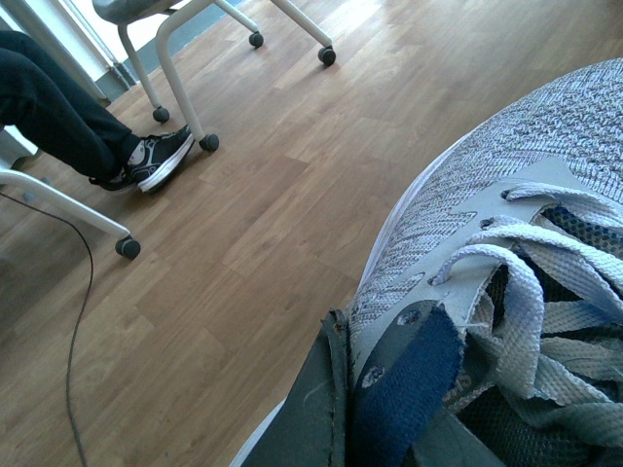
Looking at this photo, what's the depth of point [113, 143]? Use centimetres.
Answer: around 104.2 centimetres
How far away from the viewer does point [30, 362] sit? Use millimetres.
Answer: around 916 millimetres
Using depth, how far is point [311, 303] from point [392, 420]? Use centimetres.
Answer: around 67.1 centimetres
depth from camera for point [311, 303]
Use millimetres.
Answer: around 728 millimetres
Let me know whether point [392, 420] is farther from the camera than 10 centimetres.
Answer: no
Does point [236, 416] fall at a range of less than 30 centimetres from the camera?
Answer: no
